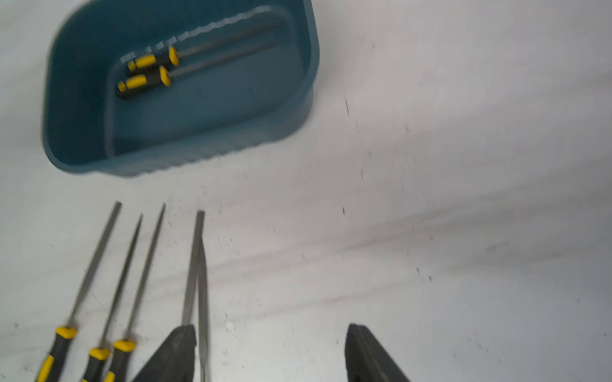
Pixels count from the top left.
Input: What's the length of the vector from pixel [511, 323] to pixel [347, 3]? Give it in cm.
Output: Roughly 28.8 cm in a straight line.
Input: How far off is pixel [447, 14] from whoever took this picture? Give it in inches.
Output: 10.6 in, roughly.
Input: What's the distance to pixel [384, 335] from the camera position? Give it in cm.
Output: I'd say 22.5 cm.
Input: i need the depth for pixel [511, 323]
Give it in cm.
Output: Close to 21.6 cm.
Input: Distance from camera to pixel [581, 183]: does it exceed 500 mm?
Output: Nope
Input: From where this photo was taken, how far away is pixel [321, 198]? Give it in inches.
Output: Roughly 10.0 in from the viewpoint.
